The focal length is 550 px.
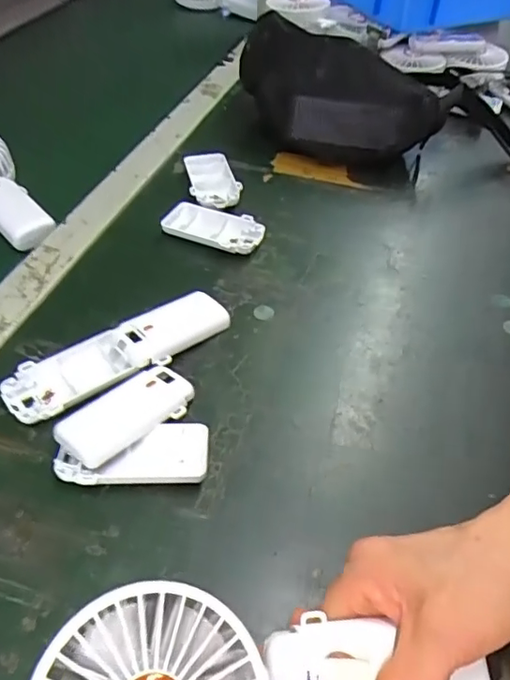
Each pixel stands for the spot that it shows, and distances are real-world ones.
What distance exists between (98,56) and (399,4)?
0.841 metres

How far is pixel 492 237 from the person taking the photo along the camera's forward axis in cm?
54.5

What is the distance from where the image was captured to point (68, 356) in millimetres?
411

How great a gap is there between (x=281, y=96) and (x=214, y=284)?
10.73 inches

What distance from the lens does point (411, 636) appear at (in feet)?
0.693

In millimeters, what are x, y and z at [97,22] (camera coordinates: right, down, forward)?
(-360, -729, 1250)

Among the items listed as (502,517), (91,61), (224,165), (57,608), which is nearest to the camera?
(502,517)

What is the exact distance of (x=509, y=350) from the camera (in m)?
0.449

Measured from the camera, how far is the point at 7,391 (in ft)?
1.273

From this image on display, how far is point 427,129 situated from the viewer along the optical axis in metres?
0.601

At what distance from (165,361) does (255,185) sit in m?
0.278

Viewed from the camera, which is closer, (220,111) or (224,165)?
(224,165)

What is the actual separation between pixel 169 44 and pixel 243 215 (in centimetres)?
90.5

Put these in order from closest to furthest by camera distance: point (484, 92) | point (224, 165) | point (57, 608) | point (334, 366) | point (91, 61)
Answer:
point (57, 608), point (334, 366), point (224, 165), point (484, 92), point (91, 61)

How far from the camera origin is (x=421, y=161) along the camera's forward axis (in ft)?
2.097

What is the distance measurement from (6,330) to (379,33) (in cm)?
64.4

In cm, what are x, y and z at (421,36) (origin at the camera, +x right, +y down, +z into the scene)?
(23.5, -42.8, 76.9)

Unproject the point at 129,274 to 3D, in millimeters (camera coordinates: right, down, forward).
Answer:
(-112, -58, 488)

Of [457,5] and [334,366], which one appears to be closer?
[334,366]

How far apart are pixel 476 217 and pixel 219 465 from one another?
15.36 inches

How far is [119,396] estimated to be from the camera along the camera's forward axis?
37.9 centimetres

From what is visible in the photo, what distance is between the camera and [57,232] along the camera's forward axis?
0.520m
